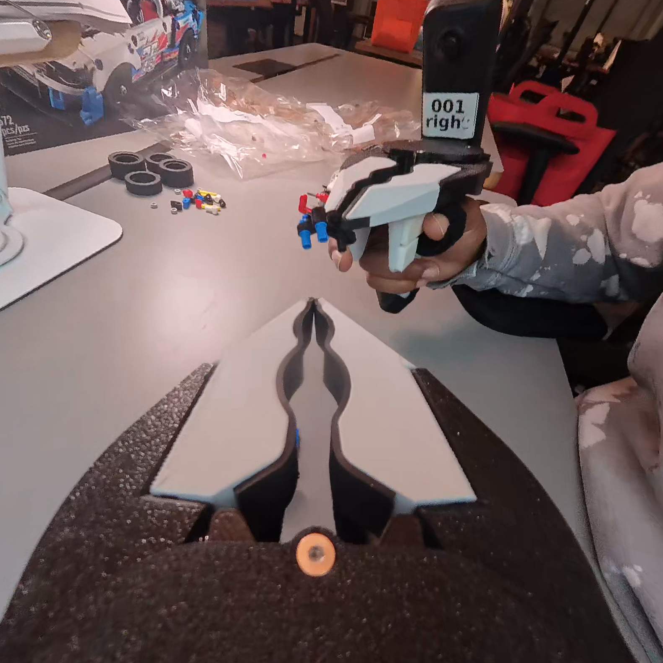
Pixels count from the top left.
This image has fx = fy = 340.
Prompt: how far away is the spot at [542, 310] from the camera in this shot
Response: ~0.375 m

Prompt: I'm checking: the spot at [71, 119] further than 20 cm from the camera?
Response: yes

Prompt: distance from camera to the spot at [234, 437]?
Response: ~0.074 m

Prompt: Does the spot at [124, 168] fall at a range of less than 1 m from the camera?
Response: yes

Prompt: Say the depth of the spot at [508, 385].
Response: ~0.317 m

